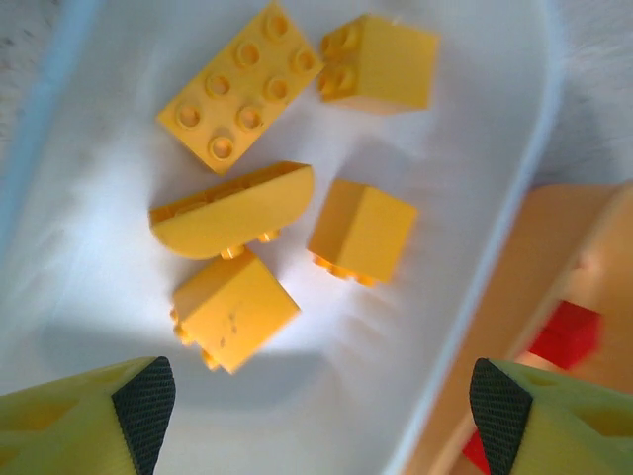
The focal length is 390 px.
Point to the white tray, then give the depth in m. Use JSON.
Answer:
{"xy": [465, 178], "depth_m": 0.185}

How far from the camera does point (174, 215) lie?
139 mm

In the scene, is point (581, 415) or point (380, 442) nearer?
point (581, 415)

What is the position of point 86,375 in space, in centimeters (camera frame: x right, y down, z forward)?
(-4.6, 2.8, 7.7)

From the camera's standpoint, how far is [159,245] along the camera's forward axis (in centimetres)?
16.4

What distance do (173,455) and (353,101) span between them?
191mm

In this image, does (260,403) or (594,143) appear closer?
(260,403)

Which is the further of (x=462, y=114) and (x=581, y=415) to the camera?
(x=462, y=114)

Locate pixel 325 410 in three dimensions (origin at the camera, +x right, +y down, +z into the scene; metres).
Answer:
(0.005, 0.097, 0.215)

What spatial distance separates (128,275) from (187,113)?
7.2 centimetres

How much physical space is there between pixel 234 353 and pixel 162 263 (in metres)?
0.050

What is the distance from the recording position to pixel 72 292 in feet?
0.498

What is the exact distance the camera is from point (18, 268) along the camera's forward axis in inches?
5.73

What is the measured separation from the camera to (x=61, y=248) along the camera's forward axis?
0.147 m

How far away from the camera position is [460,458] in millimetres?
291

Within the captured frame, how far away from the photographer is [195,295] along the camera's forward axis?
15.6 cm

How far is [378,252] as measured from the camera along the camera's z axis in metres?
0.178

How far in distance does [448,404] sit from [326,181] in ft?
0.418
